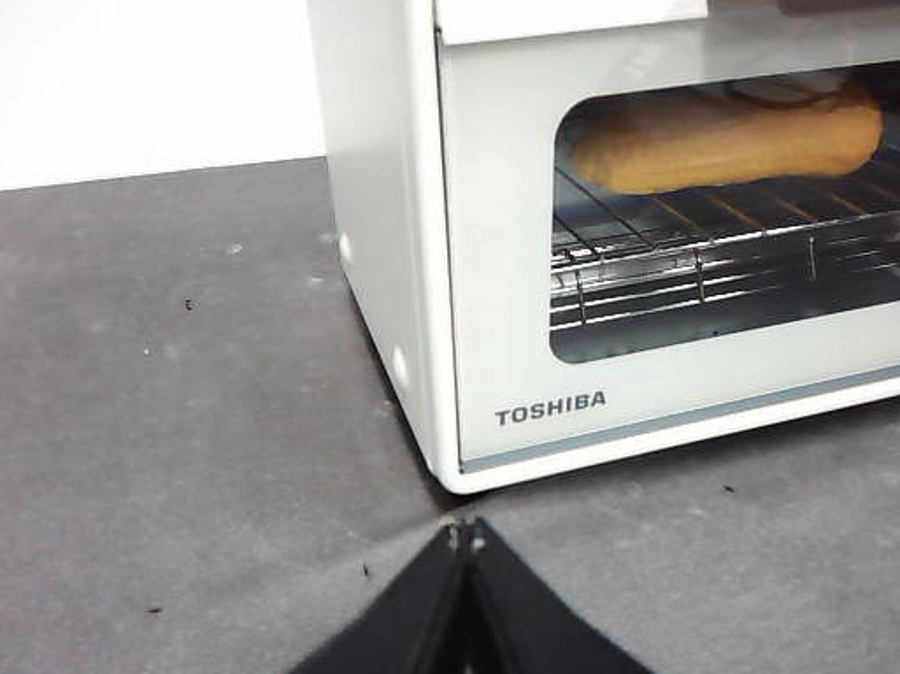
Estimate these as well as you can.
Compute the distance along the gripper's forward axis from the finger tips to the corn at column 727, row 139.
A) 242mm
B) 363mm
A)
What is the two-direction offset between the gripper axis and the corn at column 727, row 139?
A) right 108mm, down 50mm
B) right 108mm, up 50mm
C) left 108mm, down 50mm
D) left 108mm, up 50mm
B)
